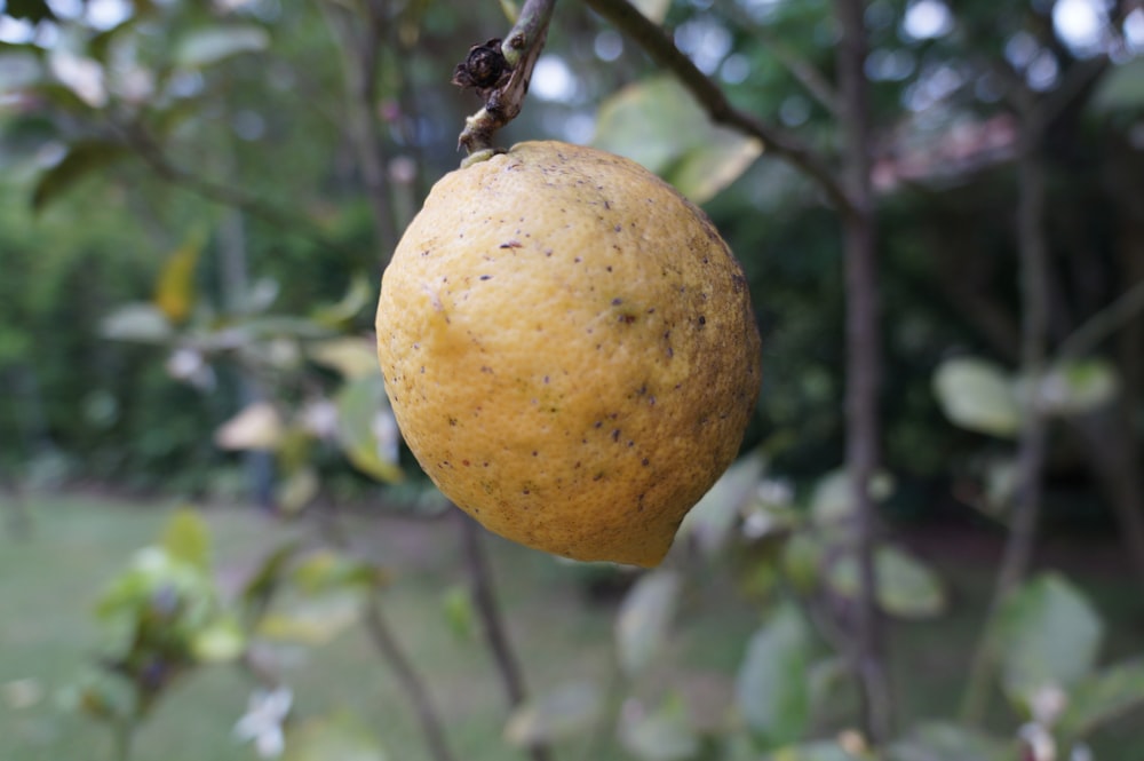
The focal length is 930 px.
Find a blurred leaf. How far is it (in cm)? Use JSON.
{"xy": [673, 137], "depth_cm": 26.6}
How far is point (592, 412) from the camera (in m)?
0.162
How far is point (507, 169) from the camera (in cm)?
17.0
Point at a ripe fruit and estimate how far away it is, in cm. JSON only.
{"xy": [566, 351], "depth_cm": 16.1}
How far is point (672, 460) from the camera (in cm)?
16.8
